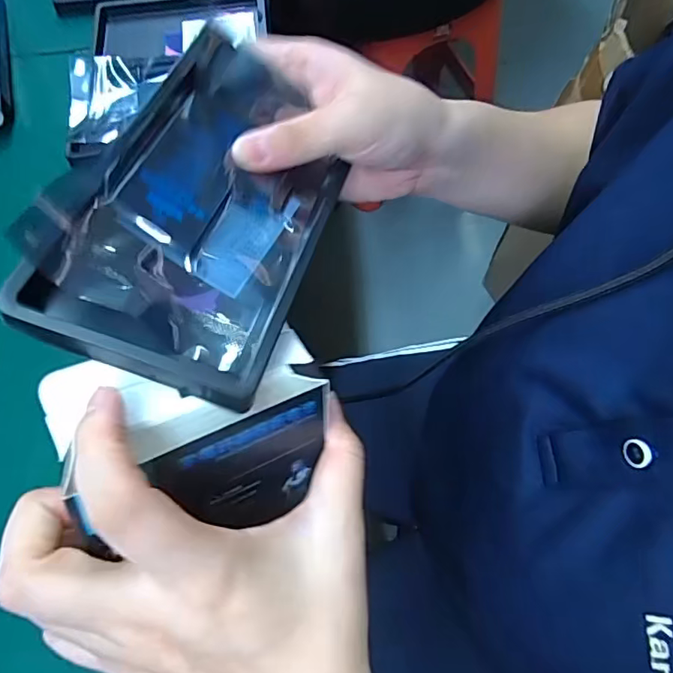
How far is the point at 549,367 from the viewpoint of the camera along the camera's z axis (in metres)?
0.266

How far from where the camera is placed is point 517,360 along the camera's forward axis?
281 millimetres

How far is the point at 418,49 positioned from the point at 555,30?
1.054 meters

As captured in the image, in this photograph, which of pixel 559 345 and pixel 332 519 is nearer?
pixel 332 519

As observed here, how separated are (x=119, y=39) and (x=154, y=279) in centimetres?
42.7

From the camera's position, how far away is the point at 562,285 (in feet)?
0.867

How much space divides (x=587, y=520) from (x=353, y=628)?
0.118 m

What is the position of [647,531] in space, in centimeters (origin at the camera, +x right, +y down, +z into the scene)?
(12.5, 7.8, 21.4)

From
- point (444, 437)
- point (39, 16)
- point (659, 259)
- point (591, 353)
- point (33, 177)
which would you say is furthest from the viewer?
point (39, 16)

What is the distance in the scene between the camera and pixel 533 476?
26.8cm

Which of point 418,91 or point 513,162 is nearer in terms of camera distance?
point 418,91

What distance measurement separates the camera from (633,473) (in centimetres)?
22.3

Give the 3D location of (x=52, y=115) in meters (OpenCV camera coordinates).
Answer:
(-0.253, -0.197, 0.460)

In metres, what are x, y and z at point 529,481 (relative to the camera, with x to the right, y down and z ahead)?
(0.098, 0.073, 0.269)

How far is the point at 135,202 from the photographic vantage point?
0.671ft

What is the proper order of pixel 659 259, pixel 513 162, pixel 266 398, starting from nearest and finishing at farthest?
pixel 266 398 < pixel 659 259 < pixel 513 162

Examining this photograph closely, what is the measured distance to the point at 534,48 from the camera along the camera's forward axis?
166.1cm

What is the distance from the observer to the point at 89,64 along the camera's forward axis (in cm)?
44.0

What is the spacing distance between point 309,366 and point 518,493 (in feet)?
0.456

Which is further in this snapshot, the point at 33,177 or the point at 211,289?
the point at 33,177

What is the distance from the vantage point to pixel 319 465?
8.58 inches

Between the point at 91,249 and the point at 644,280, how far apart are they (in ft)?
0.749

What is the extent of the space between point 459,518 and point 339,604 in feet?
0.523
